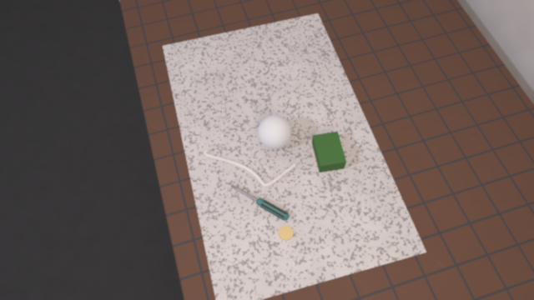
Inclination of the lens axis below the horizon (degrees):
61°
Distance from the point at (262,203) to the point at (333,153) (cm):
14 centimetres
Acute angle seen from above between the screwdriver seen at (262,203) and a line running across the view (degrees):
32°
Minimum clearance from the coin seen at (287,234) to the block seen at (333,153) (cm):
11 centimetres
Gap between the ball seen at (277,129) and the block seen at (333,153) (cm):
4 centimetres
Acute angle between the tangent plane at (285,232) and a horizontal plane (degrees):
0°
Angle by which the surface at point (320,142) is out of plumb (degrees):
90°
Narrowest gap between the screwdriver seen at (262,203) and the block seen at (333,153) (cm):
9 centimetres
